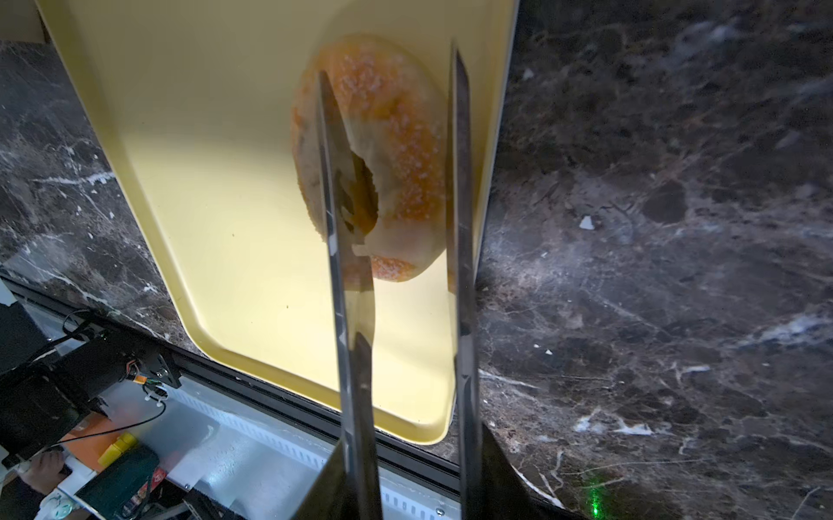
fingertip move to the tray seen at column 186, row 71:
130 mm to the left, 107 mm up, 130 mm forward
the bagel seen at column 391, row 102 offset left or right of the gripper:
8 mm to the left
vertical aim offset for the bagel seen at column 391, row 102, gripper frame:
91 mm up
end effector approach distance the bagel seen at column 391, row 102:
54 mm
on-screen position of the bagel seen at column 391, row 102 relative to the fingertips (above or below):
above
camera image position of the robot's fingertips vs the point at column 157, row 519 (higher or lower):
higher
